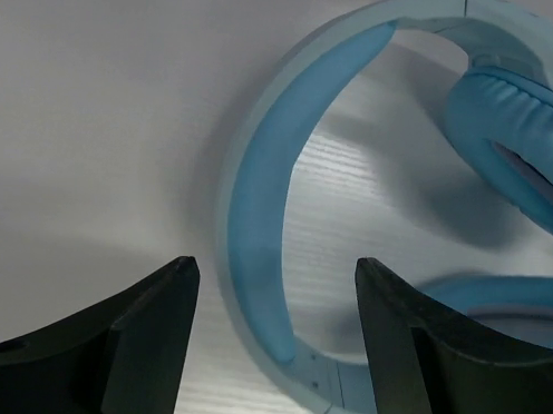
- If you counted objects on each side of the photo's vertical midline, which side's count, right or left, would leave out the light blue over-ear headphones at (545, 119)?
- Left
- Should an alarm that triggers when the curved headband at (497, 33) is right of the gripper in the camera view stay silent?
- No
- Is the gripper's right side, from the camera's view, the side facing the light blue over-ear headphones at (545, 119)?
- Yes
